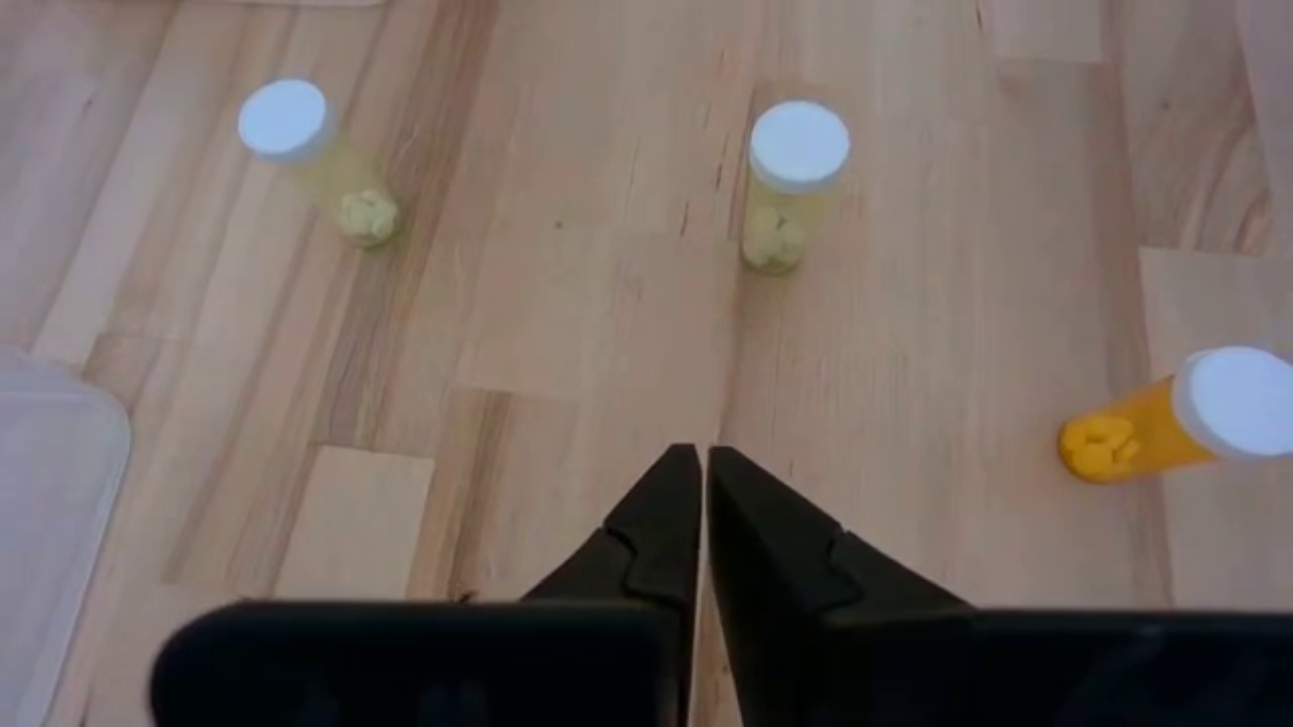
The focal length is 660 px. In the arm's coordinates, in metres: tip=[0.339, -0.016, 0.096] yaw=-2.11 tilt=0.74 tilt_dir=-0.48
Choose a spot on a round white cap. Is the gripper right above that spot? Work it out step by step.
Round white cap: pixel (285, 120)
Where the gripper would land: (704, 557)
Error right in the image: about -0.119 m
Error up in the image: about 0.115 m
Image right, in the arm's axes = (cos(yaw), sin(yaw)) = (cos(-2.11), sin(-2.11)) = (-0.513, -0.858)
Image up, in the arm's axes = (-sin(yaw), cos(yaw)) = (0.858, -0.513)
Move = error right * image right + error up * image up = -0.119 * (-0.513, -0.858) + 0.115 * (0.858, -0.513) = (0.160, 0.043) m
New position = tip + move = (0.339, -0.016) + (0.160, 0.043) = (0.499, 0.027) m
Distance to move = sqrt(0.160^2 + 0.043^2) = 0.166 m
Lined up (within 0.02 m)? 0.166 >= 0.02, so no
